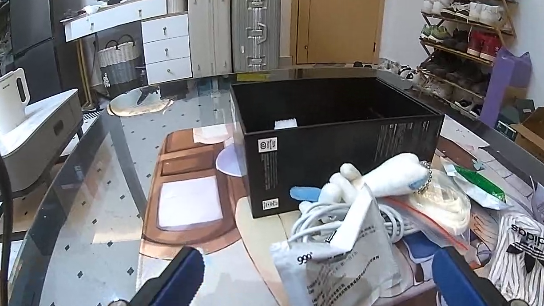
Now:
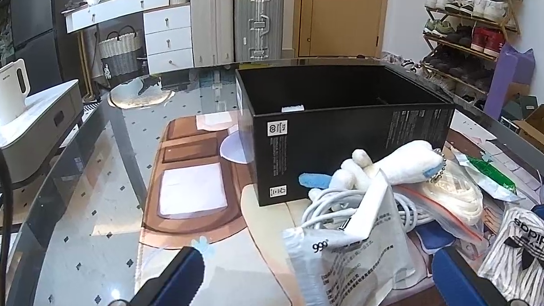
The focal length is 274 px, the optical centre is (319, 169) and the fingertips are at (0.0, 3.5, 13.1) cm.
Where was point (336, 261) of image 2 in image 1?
[321, 272]
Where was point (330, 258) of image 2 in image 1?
[315, 269]
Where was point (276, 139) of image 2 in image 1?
[267, 155]
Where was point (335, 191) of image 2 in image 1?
[323, 204]
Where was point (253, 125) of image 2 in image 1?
[245, 142]
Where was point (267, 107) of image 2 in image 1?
[259, 123]
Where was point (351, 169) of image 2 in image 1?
[339, 183]
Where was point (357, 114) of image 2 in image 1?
[345, 129]
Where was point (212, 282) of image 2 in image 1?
[208, 292]
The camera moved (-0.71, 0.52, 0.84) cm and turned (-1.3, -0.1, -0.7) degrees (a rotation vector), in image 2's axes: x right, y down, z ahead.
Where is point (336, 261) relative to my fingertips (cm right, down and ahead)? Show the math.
Match in image 1: (321, 272)
Lens distortion: small
Without the rotation = (321, 272) rotated by (1.3, 0.1, 0.7) degrees = (320, 265)
Parallax in x = 320 − 336 = -16 px
Pixels from centre = 320 − 319 = 1 px
Depth = (focal length × move right − pixels from centre × move ahead) / parallax = (274 × (-0.71) − 1 × 0.84) / (-16) = (-194.54 − 0.84) / (-16) = -195.38 / (-16) = 12.2 cm
Right of the camera ≈ 0.8 cm
Down from the camera ≈ 4.3 cm
From the fingertips = (right, down, depth) − fingertips = (0.8, 4.3, 12.2) − (0.0, 3.5, 13.1) = (0.8, 0.8, -0.9) cm
Between the fingers? yes
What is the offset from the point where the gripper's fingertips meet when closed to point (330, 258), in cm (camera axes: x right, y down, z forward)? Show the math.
Match in image 1: (315, 269)
Lens distortion: small
Without the rotation = (315, 269) rotated by (1.3, 0.1, 0.7) degrees = (314, 262)
Parallax in x = 314 − 330 = -16 px
Pixels from centre = 314 − 319 = -5 px
Depth = (focal length × move right − pixels from centre × move ahead) / parallax = (274 × (-0.71) − (-5) × 0.84) / (-16) = (-194.54 − (-4.2)) / (-16) = -190.34 / (-16) = 11.9 cm
Right of the camera = (x − centre x) × depth / focal length = (330 − 319) × 11.9 / 274 = 0.5 cm
Down from the camera = (y − centre y) × depth / focal length = (258 − 169) × 11.9 / 274 = 3.9 cm
From the fingertips = (right, down, depth) − fingertips = (0.5, 3.9, 11.9) − (0.0, 3.5, 13.1) = (0.5, 0.4, -1.2) cm
Between the fingers? yes
